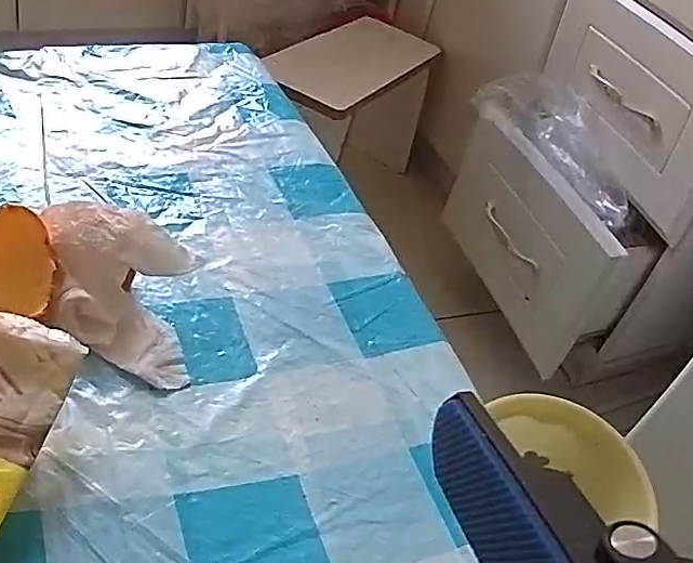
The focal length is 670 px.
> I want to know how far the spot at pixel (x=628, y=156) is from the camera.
Maybe 81.0 centimeters.
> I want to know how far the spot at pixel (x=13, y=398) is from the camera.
Maybe 24.6 centimeters.
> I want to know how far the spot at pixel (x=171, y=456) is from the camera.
Maybe 28.0 centimeters.
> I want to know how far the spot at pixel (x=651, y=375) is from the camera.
Maybe 102.9 centimeters.
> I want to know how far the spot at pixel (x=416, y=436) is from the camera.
Maybe 32.0 centimeters.
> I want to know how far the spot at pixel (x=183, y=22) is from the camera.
Maybe 135.8 centimeters.
